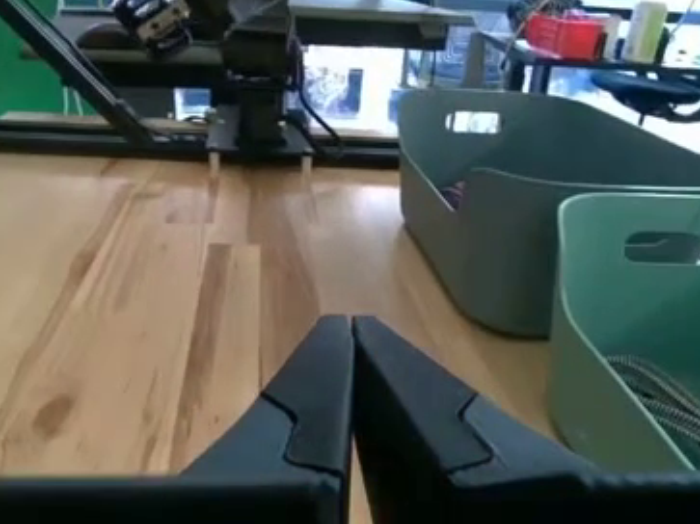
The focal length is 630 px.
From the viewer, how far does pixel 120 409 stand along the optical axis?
33.2cm

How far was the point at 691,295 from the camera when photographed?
388 mm

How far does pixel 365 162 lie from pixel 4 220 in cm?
40.0

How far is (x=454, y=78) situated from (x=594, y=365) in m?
2.765

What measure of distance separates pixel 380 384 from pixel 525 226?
0.324 meters

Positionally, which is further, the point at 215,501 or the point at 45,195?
the point at 45,195

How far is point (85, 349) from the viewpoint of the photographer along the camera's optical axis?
37.4 cm

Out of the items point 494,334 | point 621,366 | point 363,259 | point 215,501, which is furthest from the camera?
point 363,259

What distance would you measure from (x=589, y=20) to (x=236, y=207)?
2107 mm

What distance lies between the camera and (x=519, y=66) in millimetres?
2469

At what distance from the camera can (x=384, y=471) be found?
0.082 metres

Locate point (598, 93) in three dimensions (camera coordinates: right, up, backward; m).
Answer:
(1.228, 0.841, -3.157)

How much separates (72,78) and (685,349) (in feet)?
2.059

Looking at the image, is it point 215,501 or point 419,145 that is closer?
point 215,501

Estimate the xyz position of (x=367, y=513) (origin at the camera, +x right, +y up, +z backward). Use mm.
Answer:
(7, -114, -291)

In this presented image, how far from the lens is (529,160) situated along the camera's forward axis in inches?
24.93

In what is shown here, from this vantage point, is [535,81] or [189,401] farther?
[535,81]

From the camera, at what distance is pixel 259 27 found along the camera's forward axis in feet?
2.124

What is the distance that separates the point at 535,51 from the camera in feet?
7.597

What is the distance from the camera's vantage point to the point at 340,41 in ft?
3.705

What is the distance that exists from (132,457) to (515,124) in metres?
0.482

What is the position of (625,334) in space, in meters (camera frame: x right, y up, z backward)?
(0.165, -0.043, -0.392)

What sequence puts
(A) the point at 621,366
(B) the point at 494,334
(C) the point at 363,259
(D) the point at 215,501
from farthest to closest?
(C) the point at 363,259
(B) the point at 494,334
(A) the point at 621,366
(D) the point at 215,501
